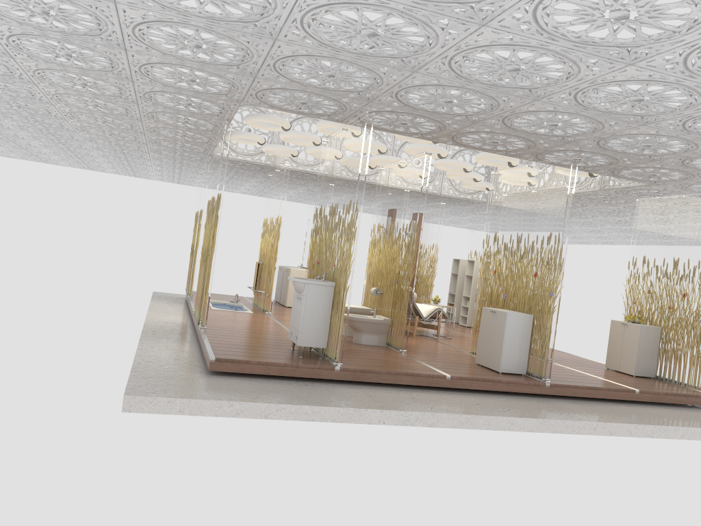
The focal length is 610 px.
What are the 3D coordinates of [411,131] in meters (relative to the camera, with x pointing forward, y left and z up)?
(7.62, -0.76, 1.64)

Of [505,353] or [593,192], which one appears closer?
[505,353]

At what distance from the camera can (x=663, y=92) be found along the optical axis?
500cm

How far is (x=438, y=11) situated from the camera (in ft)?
13.2

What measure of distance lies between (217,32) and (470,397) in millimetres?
4259

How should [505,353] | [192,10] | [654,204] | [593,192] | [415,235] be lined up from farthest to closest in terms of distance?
[593,192] > [654,204] > [415,235] > [505,353] > [192,10]

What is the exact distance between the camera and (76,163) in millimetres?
16534

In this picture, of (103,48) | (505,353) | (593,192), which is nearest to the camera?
(103,48)

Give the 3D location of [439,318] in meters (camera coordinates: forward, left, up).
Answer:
(10.63, -1.55, -0.98)

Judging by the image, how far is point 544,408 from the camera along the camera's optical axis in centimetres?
625

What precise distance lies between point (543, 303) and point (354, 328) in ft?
8.20

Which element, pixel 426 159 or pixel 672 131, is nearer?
pixel 672 131

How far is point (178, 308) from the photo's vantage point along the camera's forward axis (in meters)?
11.1

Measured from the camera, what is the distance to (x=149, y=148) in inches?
474

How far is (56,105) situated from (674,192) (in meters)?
9.44

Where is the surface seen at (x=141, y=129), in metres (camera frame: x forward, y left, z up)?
(9.98, 3.44, 2.19)

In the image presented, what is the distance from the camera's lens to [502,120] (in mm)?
6540

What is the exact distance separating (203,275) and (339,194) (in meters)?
2.32

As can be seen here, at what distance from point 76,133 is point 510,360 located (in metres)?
8.88

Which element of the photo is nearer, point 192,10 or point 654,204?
point 192,10

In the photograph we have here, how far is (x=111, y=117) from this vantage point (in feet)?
30.3

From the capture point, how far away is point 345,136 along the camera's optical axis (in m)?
6.82

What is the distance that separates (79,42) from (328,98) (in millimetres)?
2486
